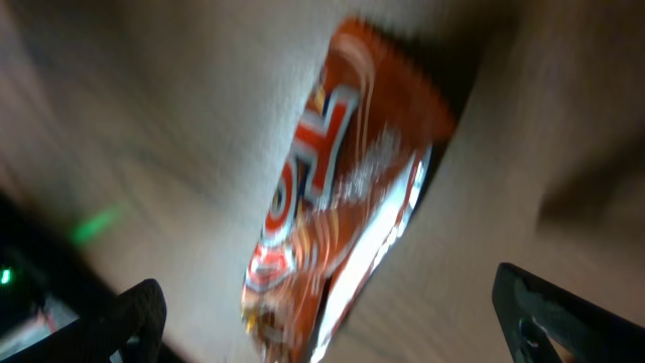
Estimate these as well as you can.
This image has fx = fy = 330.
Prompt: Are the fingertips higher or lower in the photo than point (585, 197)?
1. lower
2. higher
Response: 1. lower

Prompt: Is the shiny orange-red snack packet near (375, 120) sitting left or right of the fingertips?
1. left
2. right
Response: 2. right

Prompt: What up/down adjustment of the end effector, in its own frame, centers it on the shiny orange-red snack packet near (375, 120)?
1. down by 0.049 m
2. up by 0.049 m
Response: 2. up by 0.049 m

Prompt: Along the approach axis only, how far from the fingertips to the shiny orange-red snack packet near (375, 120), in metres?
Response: 0.015 m.

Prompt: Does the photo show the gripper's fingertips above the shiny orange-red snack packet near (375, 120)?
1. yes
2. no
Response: 2. no

